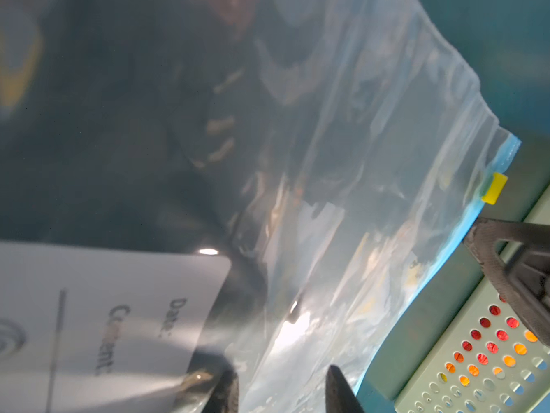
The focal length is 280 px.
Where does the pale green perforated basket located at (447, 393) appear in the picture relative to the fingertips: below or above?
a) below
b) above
a
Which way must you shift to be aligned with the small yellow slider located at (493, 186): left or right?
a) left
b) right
b
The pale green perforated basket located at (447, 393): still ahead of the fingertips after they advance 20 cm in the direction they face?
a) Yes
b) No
b
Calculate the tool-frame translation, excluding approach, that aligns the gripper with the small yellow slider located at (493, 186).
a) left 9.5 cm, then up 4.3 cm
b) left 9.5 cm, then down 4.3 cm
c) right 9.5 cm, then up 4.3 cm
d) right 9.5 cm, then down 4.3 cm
c
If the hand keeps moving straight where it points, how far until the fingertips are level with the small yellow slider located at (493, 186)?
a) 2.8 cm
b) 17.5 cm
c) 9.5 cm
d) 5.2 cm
d
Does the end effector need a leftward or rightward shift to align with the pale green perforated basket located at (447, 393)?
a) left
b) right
b
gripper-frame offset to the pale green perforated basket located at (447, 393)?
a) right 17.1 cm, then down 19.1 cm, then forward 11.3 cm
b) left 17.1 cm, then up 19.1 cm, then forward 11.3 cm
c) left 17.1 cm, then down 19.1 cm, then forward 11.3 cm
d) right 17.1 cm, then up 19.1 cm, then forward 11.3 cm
a
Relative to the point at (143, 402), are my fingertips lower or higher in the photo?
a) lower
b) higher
b
